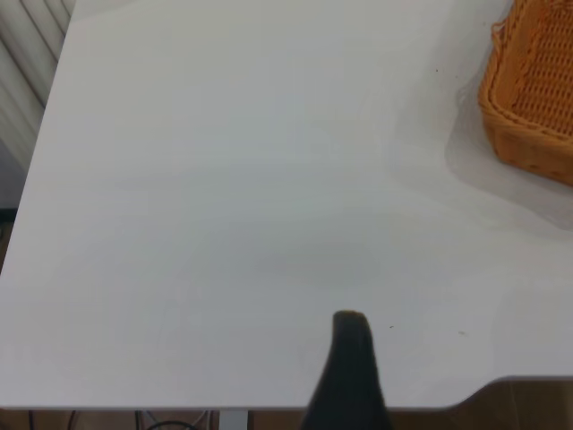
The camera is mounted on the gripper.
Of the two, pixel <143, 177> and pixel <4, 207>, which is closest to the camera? pixel <143, 177>
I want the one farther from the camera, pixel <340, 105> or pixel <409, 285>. pixel <340, 105>
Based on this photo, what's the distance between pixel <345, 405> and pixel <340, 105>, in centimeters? 52.3 centimetres
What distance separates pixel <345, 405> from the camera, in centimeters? 8.8 centimetres
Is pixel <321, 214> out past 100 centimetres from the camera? nope
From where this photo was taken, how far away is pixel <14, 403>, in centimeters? 46.0 centimetres
